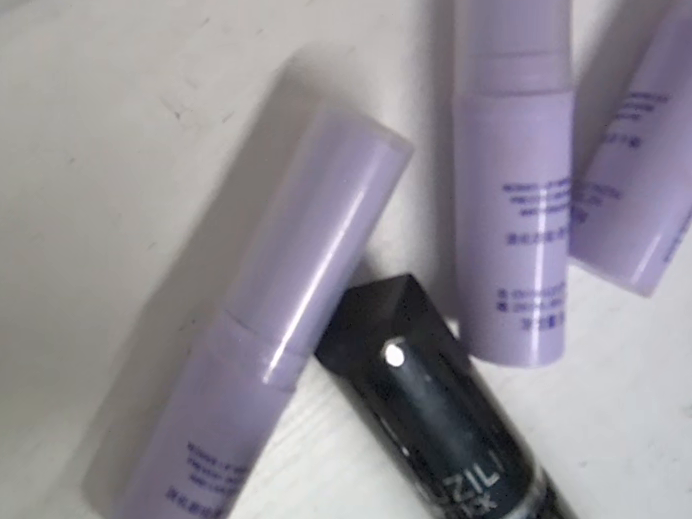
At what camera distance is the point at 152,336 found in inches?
4.43

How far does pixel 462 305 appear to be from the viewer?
121 mm

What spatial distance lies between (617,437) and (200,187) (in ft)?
0.312

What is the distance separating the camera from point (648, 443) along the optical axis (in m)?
0.153

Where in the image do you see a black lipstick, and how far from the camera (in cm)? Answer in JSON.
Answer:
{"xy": [481, 485], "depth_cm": 11.9}

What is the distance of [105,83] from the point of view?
0.098 m

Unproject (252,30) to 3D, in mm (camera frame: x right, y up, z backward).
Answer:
(-15, 34, -104)

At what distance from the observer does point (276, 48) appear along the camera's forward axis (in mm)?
107

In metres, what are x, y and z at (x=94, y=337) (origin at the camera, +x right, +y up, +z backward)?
(-0.043, -0.012, -0.109)

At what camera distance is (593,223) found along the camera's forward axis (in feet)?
0.403

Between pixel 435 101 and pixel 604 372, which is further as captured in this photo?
pixel 604 372

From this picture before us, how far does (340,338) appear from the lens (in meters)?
0.112

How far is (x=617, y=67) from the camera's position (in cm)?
13.0

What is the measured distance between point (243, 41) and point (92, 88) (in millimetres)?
25

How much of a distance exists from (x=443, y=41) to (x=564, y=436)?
0.248 ft

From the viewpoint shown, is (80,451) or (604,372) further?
(604,372)

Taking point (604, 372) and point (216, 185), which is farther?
point (604, 372)

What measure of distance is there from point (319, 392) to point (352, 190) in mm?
39
